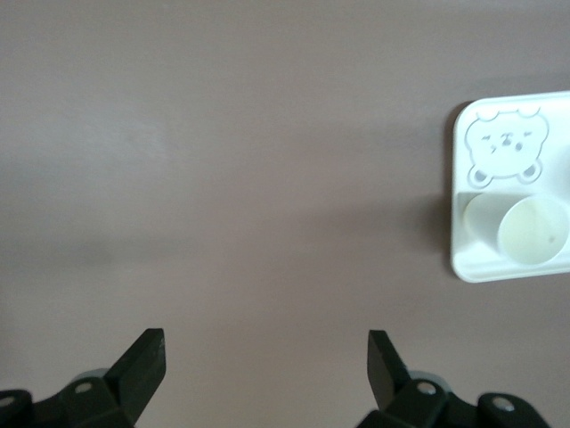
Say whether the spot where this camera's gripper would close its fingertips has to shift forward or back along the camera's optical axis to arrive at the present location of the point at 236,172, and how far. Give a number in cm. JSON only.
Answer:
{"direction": "forward", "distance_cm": 23.2}

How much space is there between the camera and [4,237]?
39.6cm

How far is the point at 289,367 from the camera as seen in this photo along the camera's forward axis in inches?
17.87

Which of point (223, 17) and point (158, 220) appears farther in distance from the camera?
point (158, 220)

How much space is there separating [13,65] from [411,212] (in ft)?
1.531

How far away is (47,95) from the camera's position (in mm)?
367

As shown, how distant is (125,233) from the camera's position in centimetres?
40.3

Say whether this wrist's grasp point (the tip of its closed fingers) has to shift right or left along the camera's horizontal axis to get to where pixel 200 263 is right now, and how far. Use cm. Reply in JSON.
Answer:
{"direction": "left", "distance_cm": 9.5}

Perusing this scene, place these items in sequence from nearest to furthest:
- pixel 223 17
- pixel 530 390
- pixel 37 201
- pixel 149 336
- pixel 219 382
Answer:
pixel 149 336 → pixel 223 17 → pixel 37 201 → pixel 219 382 → pixel 530 390

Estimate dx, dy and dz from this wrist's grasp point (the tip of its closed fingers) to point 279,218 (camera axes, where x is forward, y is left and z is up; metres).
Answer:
(0.247, 0.000, 0.061)

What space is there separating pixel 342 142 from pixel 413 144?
85mm

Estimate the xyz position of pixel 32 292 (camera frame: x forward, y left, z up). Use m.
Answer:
(0.411, 0.307, -0.090)

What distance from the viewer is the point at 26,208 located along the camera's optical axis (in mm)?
390

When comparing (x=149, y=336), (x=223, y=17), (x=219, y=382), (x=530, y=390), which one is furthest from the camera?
(x=530, y=390)

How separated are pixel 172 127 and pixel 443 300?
0.396 meters

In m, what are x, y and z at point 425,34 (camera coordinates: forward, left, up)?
(0.378, -0.152, 0.203)

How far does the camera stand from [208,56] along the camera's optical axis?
36.9cm

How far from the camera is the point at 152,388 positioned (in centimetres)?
14.0

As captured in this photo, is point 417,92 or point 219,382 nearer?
point 417,92

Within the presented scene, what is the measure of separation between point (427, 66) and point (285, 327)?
353 millimetres

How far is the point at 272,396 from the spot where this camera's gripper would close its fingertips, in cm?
34.6

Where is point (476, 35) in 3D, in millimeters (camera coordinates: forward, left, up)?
(382, -211, 204)

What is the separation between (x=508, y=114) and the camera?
0.399 m

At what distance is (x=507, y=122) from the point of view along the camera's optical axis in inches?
15.77

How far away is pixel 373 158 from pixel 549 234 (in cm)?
19.9

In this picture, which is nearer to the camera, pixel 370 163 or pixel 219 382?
pixel 370 163

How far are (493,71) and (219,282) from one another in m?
0.404
